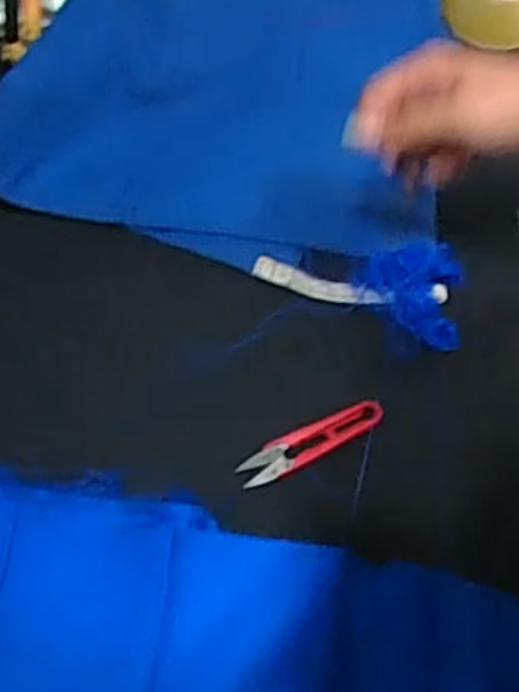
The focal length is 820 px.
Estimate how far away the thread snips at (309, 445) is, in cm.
55.3
